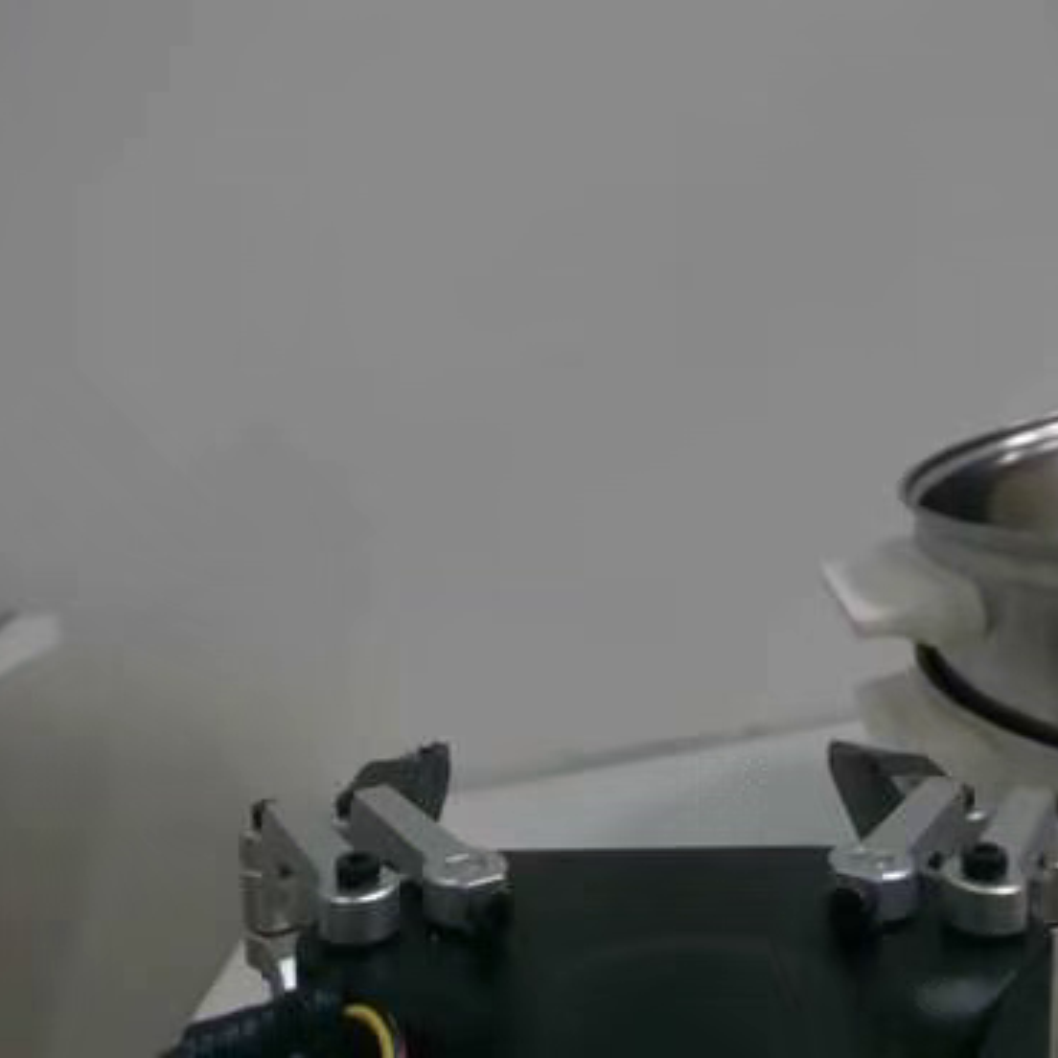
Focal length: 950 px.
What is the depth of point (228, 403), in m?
0.681
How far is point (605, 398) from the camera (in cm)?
66.5
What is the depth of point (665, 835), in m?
0.598
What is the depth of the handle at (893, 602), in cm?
33.2
